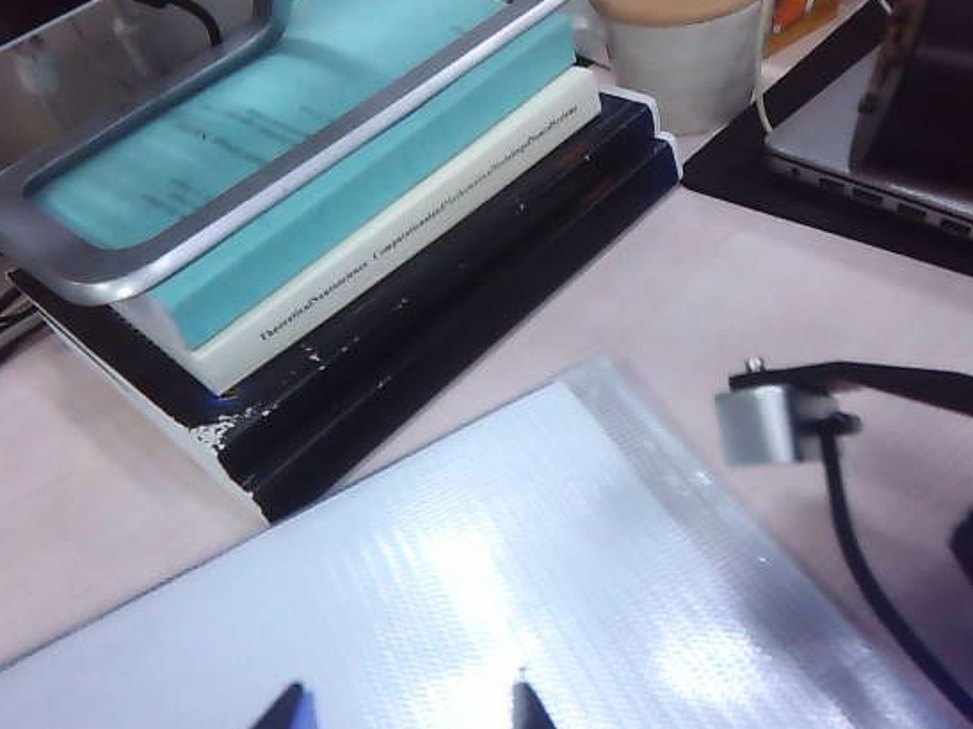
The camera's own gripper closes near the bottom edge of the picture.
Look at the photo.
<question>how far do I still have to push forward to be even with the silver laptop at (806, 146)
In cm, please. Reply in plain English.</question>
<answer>Roughly 35.8 cm.</answer>
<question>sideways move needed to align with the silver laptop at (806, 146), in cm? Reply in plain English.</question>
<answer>Should be 16.8 cm right.</answer>
